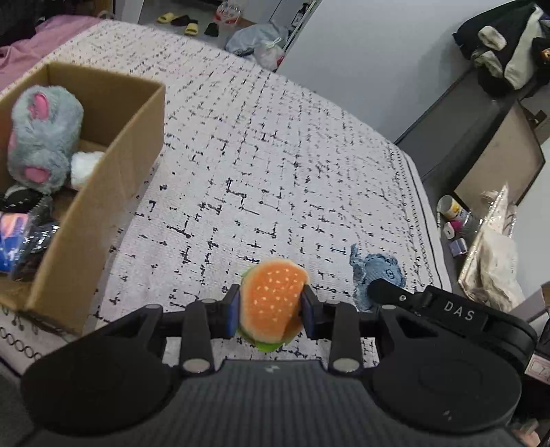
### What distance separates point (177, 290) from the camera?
about 202 mm

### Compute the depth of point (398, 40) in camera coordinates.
about 1005 mm

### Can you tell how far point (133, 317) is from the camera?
about 83 mm

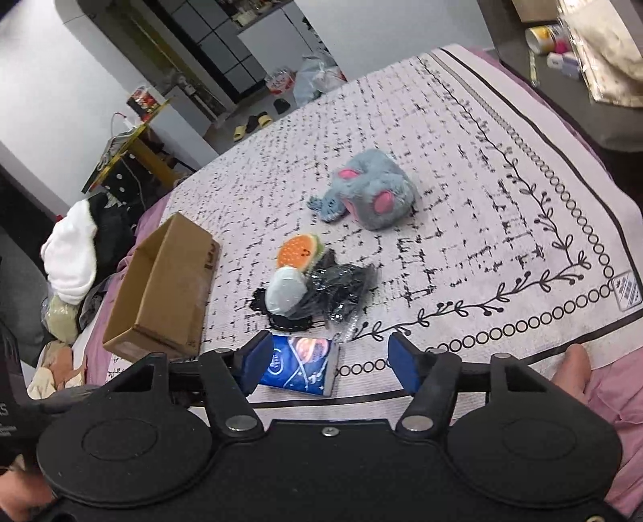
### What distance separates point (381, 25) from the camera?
about 1138 mm

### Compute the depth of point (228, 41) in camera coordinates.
about 2483 mm

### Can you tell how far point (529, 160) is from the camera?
about 256 mm

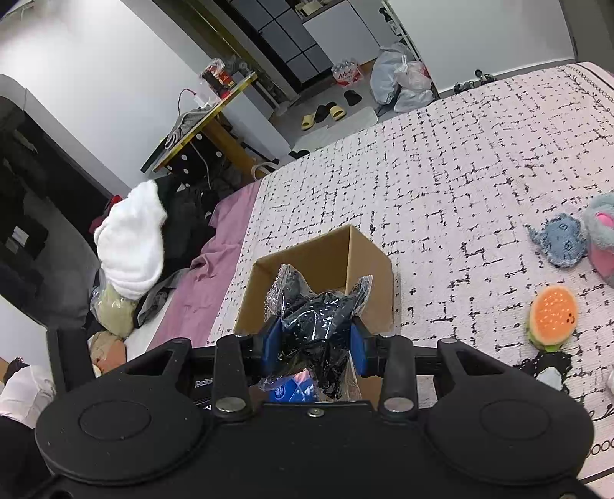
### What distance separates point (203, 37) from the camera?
about 2391 mm

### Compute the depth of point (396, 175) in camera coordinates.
about 466 mm

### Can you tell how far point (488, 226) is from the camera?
about 302 mm

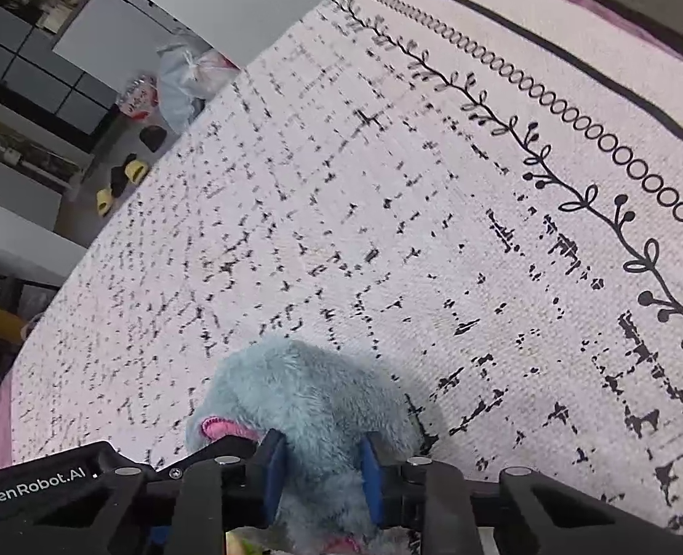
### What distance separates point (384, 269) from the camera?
about 258 mm

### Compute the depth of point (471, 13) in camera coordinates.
about 293 mm

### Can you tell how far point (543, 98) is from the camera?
about 228 mm

